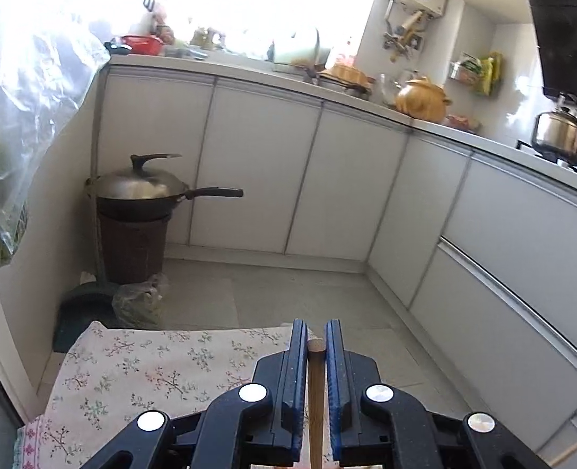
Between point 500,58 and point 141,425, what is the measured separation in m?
1.95

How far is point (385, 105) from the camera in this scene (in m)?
1.51

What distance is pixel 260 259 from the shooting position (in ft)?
4.57

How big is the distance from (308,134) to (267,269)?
1.968ft

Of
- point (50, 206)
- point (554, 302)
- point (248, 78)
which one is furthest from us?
point (248, 78)

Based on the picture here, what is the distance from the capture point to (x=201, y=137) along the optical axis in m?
1.10

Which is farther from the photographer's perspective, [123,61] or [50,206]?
[123,61]

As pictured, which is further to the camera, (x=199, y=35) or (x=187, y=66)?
(x=199, y=35)

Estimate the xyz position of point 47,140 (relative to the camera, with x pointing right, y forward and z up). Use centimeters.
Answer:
(-20.6, 21.2, 8.1)

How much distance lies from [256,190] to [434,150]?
696mm

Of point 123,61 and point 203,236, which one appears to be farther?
point 203,236

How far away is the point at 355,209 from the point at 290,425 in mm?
1350

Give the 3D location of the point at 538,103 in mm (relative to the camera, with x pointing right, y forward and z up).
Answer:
(1160, 1119, 646)

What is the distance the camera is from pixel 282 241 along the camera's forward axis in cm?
137.4

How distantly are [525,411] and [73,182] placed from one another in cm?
146.8

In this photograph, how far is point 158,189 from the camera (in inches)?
35.23

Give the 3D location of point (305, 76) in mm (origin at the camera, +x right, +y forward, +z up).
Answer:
(67, 1451, 767)

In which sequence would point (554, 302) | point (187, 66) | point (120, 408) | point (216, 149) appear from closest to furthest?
point (120, 408), point (554, 302), point (187, 66), point (216, 149)

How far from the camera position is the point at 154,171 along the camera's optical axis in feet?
3.17

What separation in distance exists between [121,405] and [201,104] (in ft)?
3.17

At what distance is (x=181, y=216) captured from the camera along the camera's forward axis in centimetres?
121.7

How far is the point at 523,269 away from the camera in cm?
71.1

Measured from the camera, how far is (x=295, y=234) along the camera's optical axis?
1.38 m
